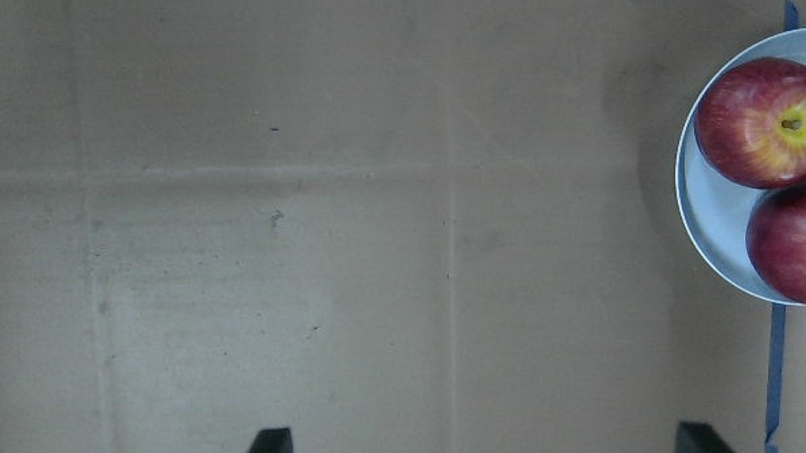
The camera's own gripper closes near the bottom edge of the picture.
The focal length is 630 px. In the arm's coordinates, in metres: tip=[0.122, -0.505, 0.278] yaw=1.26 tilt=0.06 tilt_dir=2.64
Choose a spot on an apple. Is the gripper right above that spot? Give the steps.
Apple: at (768, 119)
Where the gripper would land: (450, 279)
Offset right in the picture ≈ 0.181 m
Offset up in the picture ≈ 0.099 m
Picture right, in the arm's axes = (cos(yaw), sin(yaw)) = (cos(1.26), sin(1.26)) = (0.306, 0.952)
Picture up, in the arm's axes = (-sin(yaw), cos(yaw)) = (-0.952, 0.306)
Move = offset right * picture right + offset up * picture up = 0.181 * (0.306, 0.952) + 0.099 * (-0.952, 0.306) = (-0.039, 0.203) m
Target = tip + move = (0.122, -0.505) + (-0.039, 0.203) = (0.083, -0.302) m
Distance to move = sqrt((-0.039)^2 + 0.203^2) = 0.207 m
Lined up (within 0.02 m)? 0.207 >= 0.02, so no
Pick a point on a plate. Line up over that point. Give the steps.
Plate: at (715, 204)
Where the gripper would land: (450, 279)
Offset right in the picture ≈ 0.179 m
Offset up in the picture ≈ 0.049 m
Picture right, in the arm's axes = (cos(yaw), sin(yaw)) = (cos(1.26), sin(1.26)) = (0.306, 0.952)
Picture up, in the arm's axes = (-sin(yaw), cos(yaw)) = (-0.952, 0.306)
Move = offset right * picture right + offset up * picture up = 0.179 * (0.306, 0.952) + 0.049 * (-0.952, 0.306) = (0.008, 0.185) m
Target = tip + move = (0.122, -0.505) + (0.008, 0.185) = (0.130, -0.320) m
Distance to move = sqrt(0.008^2 + 0.185^2) = 0.185 m
Lined up before moving (within 0.02 m)? 0.185 >= 0.02, so no
